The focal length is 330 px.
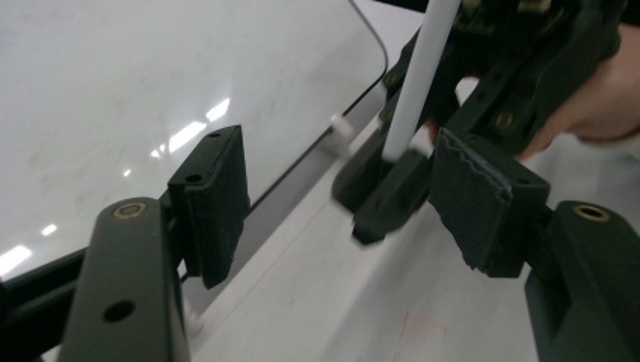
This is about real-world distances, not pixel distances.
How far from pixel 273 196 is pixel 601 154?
28.3 cm

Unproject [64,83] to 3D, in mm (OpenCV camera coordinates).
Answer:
(-134, -51, 169)

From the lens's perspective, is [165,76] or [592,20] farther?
[165,76]

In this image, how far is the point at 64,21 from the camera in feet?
0.578

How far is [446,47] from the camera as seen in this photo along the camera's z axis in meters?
0.154

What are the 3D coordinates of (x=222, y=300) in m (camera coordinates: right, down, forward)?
(-0.060, 0.073, 0.200)

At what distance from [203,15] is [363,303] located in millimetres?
217

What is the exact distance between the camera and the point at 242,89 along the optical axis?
225 mm

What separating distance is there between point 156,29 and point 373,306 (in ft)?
0.713

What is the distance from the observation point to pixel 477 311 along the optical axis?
0.196 metres

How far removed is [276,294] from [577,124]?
186 millimetres

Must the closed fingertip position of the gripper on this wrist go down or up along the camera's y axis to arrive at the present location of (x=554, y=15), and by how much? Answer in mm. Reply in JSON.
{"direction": "up", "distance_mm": 58}

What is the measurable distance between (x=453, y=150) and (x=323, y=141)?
0.183m

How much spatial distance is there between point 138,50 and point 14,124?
7.4 cm

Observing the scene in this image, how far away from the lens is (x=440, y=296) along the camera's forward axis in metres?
0.202

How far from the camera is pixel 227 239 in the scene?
0.089 metres

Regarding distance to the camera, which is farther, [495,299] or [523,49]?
[495,299]

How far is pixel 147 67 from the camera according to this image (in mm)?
194

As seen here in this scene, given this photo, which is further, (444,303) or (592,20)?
(444,303)

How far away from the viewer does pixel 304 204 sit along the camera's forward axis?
0.248 m

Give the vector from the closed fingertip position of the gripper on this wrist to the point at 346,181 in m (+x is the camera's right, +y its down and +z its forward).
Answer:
(0.008, 0.005, 0.052)

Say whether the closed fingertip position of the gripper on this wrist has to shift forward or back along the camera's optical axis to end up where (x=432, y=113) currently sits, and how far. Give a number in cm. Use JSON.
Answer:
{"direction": "forward", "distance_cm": 5.5}

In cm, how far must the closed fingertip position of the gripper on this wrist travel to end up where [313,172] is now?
16.3

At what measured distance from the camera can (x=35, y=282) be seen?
6.6 cm

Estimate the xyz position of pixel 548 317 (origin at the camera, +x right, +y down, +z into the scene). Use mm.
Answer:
(49, 29, 70)

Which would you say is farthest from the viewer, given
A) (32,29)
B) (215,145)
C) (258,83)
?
(258,83)

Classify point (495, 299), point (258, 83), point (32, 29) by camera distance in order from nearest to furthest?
point (32, 29) < point (495, 299) < point (258, 83)
